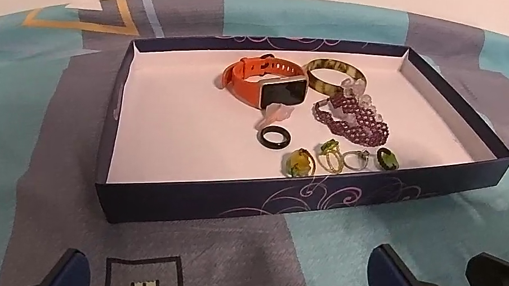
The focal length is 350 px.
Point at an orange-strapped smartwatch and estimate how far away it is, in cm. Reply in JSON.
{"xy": [264, 81], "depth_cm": 26.3}
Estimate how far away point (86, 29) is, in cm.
36.6
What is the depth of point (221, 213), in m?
0.19
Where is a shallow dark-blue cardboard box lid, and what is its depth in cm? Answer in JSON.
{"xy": [281, 202], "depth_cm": 19.2}
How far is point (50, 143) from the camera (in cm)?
23.5
